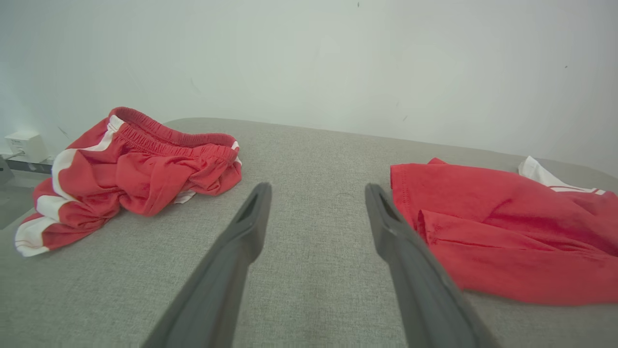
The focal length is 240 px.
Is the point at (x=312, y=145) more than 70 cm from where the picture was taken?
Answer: No
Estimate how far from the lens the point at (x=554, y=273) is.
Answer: Somewhere near 21 cm.
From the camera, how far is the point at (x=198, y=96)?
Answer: It's about 65 cm away.
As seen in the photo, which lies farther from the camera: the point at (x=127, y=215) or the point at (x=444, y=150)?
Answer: The point at (x=444, y=150) is the more distant one.
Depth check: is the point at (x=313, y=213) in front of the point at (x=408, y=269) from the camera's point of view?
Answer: No
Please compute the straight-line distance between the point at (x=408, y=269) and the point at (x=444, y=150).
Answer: Approximately 46 cm.
